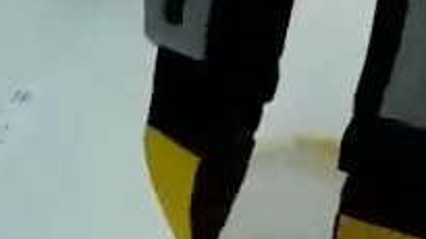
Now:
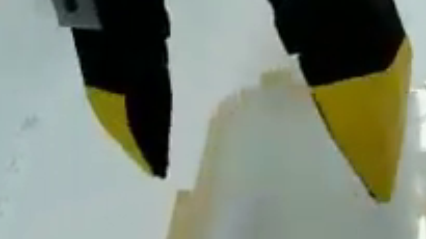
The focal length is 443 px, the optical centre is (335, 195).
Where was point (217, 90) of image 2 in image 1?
hidden
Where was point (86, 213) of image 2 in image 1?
[61, 213]
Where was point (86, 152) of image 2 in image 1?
[74, 149]
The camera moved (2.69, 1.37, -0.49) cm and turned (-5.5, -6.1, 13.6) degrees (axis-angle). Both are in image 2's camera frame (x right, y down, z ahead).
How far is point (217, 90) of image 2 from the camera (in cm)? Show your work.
In image 1: hidden, so can't triangulate
Estimated depth ≈ 30.3 cm
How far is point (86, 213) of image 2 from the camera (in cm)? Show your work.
In image 1: (61, 213)
Lens distortion: too large to triangulate
Estimated depth ≈ 27.7 cm
